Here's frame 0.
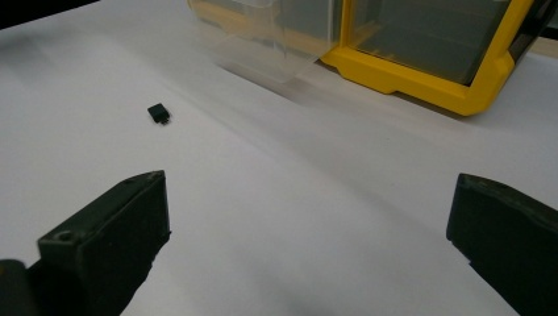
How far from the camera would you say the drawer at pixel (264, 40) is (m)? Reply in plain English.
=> Along the camera's viewing axis, the drawer at pixel (264, 40) is 0.232 m out.
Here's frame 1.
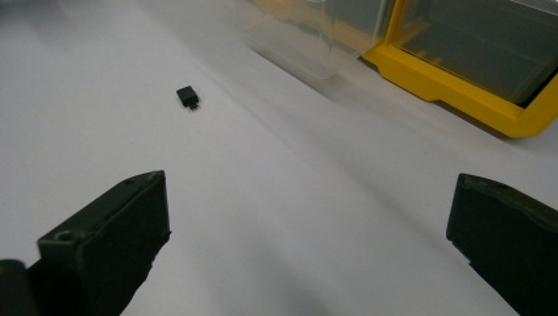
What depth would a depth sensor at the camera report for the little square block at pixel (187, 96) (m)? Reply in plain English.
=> In this image, the depth of the little square block at pixel (187, 96) is roughly 0.253 m.
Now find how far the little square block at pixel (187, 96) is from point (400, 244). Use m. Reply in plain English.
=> The vector from point (400, 244) to the little square block at pixel (187, 96) has a length of 0.204 m.
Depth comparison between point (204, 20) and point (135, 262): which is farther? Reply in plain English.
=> Of point (204, 20) and point (135, 262), the more remote from the camera is point (204, 20).
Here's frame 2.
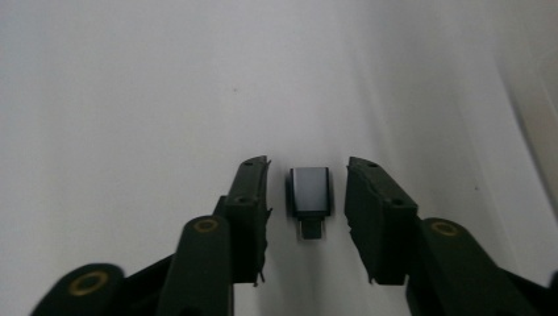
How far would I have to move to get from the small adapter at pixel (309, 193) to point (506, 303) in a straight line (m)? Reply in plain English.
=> A straight line from the small adapter at pixel (309, 193) to point (506, 303) would be 0.069 m long.
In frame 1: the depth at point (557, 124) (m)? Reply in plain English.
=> Point (557, 124) sits 0.229 m from the camera.
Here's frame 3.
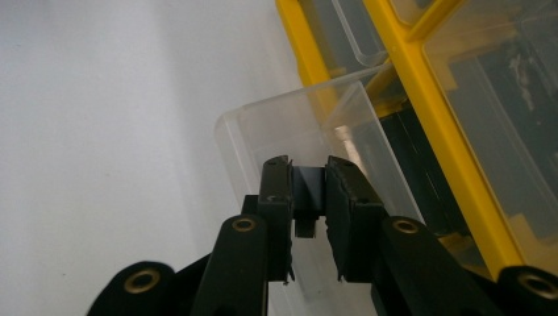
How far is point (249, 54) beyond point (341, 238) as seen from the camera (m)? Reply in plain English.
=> The depth offset of point (249, 54) relative to point (341, 238) is 0.184 m.
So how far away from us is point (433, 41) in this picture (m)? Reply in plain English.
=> Seen from the camera, point (433, 41) lies at a depth of 0.135 m.
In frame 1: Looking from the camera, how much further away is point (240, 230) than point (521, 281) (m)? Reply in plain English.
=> Taking point (521, 281) as the reference, point (240, 230) is farther away by 0.116 m.
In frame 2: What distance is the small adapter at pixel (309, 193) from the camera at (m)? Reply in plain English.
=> The range from the camera to the small adapter at pixel (309, 193) is 0.110 m.
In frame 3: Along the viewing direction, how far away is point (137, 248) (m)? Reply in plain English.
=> Point (137, 248) appears at a camera distance of 0.210 m.
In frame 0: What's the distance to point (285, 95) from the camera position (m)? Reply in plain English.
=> The depth of point (285, 95) is 0.277 m.
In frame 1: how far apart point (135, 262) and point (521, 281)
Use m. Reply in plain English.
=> From point (135, 262) to point (521, 281) it is 0.094 m.
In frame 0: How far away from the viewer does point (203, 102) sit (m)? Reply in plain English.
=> Along the camera's viewing axis, point (203, 102) is 0.281 m out.
